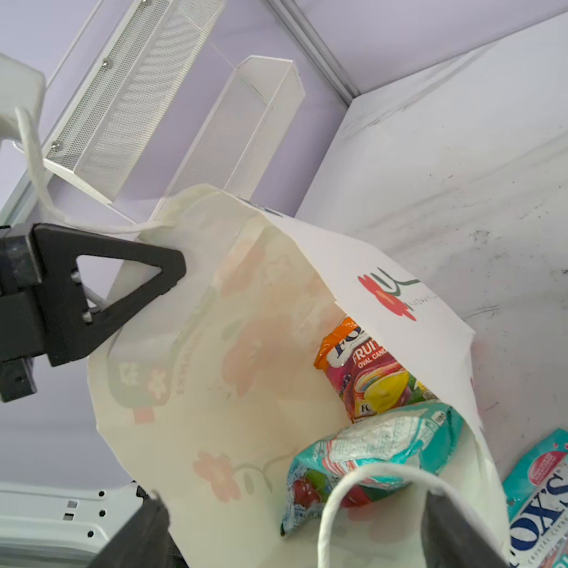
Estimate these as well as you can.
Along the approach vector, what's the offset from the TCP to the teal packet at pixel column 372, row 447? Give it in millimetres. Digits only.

106

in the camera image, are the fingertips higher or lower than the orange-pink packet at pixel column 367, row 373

Lower

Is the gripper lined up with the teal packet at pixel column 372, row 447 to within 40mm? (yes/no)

No

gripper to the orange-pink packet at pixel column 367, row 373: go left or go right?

right

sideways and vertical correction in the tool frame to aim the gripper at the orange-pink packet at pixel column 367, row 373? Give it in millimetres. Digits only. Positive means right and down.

82, 137

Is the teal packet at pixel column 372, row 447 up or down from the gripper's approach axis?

down

